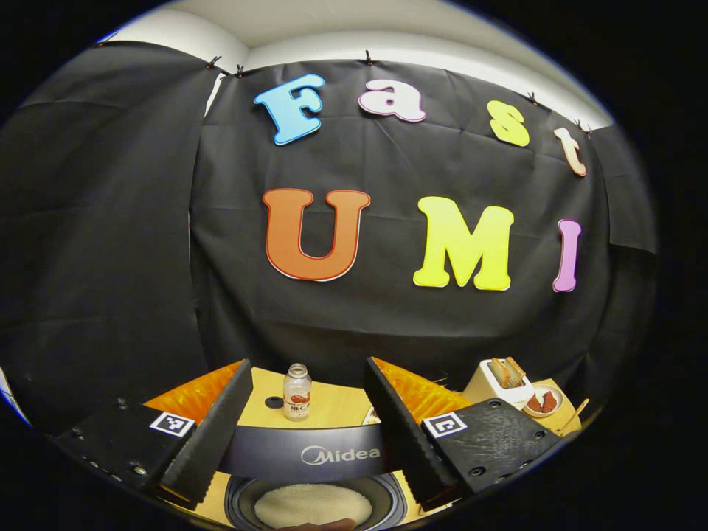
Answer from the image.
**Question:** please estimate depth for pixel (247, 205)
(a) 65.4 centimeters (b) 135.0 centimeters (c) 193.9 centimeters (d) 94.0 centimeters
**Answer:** (a)

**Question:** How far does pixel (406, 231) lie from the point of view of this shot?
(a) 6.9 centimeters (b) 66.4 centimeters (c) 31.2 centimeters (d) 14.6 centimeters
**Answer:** (b)

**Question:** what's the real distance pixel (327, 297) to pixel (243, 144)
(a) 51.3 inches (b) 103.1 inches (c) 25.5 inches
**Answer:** (c)

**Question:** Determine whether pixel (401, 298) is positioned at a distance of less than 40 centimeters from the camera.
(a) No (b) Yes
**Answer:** (a)

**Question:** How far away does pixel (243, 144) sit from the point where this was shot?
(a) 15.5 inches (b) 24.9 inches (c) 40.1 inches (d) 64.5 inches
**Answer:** (b)

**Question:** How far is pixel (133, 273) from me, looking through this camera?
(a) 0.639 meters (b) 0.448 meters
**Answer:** (b)

